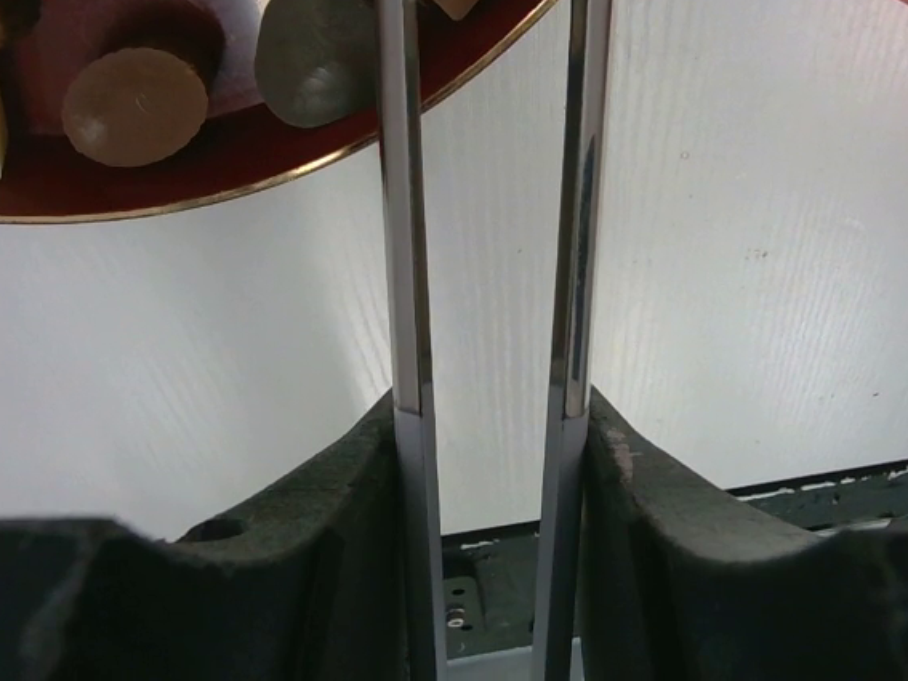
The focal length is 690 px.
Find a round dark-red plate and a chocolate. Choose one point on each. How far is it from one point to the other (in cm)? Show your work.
Round dark-red plate: pixel (5, 199), depth ≈ 16.0 cm
Chocolate: pixel (140, 104), depth ≈ 15.3 cm
Offset in the image plane ≈ 4.0 cm
Depth offset = 16.0 − 15.3 = 0.7 cm
Total distance = √(offset in the image plane² + depth offset²) = √(4.0² + 0.7²) = 4.1 cm
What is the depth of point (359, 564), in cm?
7.3
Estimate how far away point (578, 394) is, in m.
0.104
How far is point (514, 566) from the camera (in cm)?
34.5
